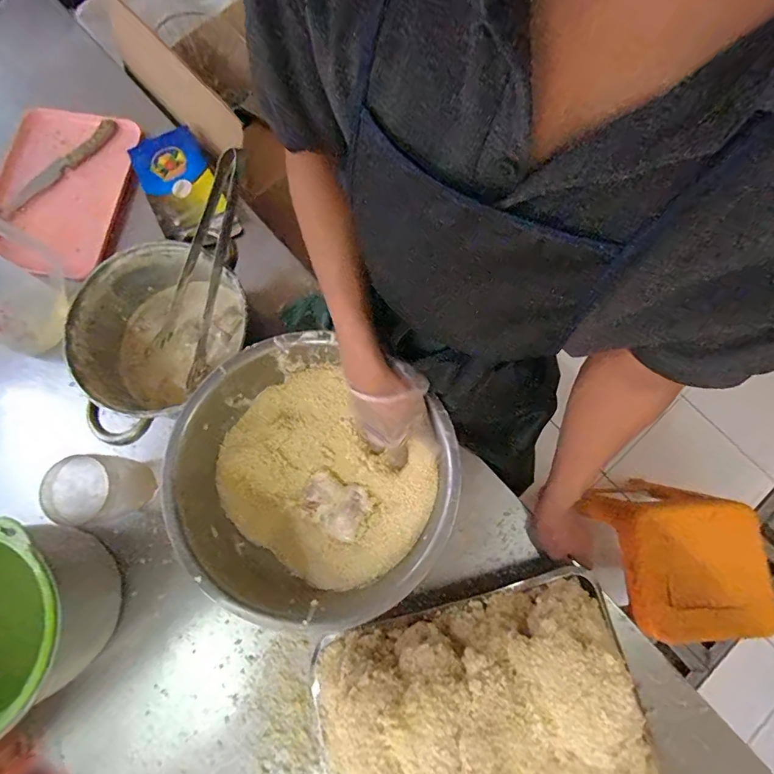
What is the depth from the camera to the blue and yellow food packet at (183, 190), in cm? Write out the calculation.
Edge pixels: (167, 131), (216, 238)
True span across the view ~ 19.4 cm
Span in pixels = sqrt((216 - 167)**2 + (238 - 131)**2) = 118 px
Focal length ~ 420 px
Distance from the camera = focal length * true span / span in pixels = 420 * 19.4 / 118 = 69.1 cm
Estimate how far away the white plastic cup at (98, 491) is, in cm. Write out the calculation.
Edge pixels: (39, 489), (157, 489)
True span across the view ~ 15.5 cm
Span in pixels = 157 - 39 = 118 px
Distance from the camera = focal length * true span / span in pixels = 420 * 15.5 / 118 = 55.2 cm
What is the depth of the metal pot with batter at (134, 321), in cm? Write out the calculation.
Edge pixels: (88, 423), (237, 277)
True span across the view ~ 28.9 cm
Span in pixels = sqrt((237 - 88)**2 + (423 - 277)**2) = 209 px
Distance from the camera = focal length * true span / span in pixels = 420 * 28.9 / 209 = 58.1 cm
